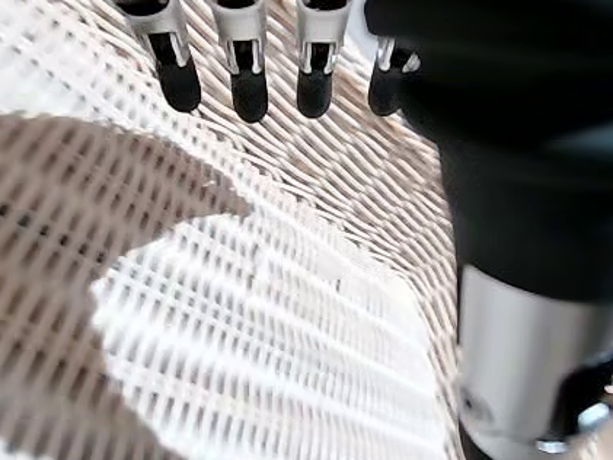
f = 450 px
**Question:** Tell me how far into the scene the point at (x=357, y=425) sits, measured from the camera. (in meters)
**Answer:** 0.200 m

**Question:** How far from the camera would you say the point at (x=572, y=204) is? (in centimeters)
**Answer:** 5.5 cm

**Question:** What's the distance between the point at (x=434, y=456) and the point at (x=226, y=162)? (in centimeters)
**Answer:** 17.8 cm

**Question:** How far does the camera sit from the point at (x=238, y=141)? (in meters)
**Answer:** 0.223 m

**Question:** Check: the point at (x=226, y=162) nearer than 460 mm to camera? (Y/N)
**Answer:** Y

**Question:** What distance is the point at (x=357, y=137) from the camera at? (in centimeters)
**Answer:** 23.9 cm

